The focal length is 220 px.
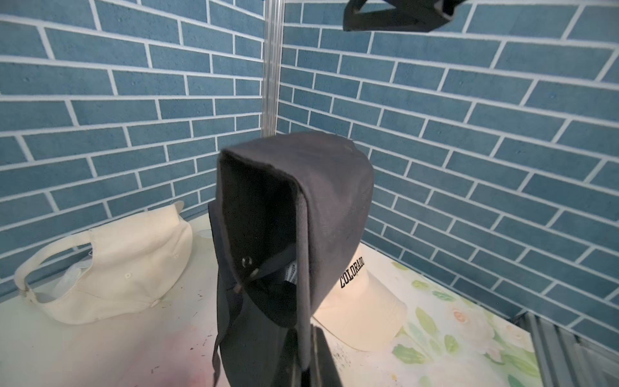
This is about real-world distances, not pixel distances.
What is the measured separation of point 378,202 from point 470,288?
276 mm

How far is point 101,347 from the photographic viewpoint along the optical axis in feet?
0.94

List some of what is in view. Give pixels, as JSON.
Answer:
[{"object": "dark grey cap", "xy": [301, 208]}, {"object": "thin strap", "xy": [217, 364]}]

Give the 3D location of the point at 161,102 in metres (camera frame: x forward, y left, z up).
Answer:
(0.428, 0.278, 0.195)

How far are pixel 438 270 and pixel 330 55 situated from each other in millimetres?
546

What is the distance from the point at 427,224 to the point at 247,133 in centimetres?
53.2

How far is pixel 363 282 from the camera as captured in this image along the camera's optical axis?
1.332 feet

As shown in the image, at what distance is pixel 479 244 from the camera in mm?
460

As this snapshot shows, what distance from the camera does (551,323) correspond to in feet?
1.45

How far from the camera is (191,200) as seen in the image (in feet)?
1.87

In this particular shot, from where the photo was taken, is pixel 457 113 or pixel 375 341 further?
pixel 457 113

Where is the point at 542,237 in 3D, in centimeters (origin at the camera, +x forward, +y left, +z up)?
(39.9, -44.4, -5.1)

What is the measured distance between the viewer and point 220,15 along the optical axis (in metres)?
0.45

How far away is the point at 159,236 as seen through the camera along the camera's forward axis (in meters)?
0.33

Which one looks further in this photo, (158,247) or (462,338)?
(462,338)

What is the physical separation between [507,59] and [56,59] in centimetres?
67.5

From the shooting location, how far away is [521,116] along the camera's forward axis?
36.1cm

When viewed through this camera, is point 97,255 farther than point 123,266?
No
